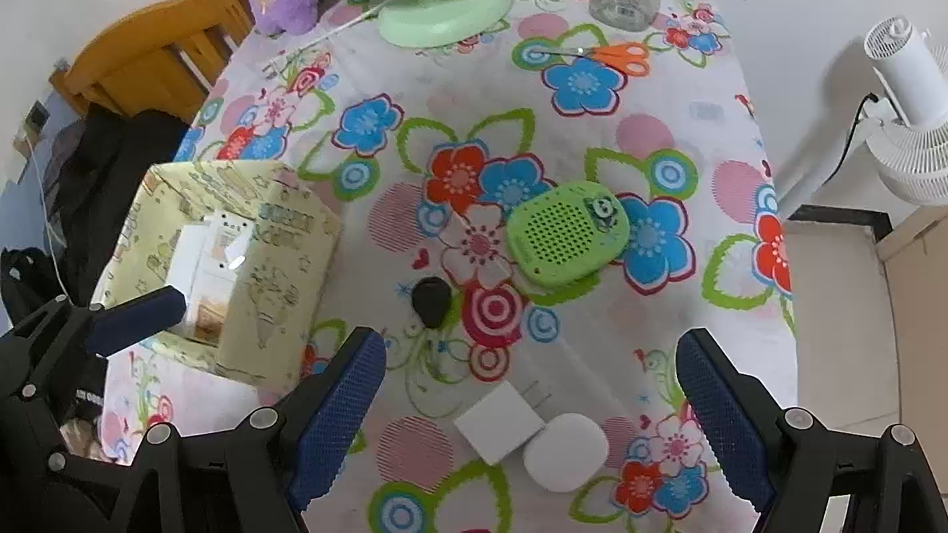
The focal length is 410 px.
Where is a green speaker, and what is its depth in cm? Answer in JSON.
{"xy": [567, 231], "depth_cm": 31.2}
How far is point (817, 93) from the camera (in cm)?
62.3
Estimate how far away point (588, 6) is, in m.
0.454
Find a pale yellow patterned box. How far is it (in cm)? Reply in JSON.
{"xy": [294, 240], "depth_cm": 26.4}
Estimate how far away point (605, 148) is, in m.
0.352
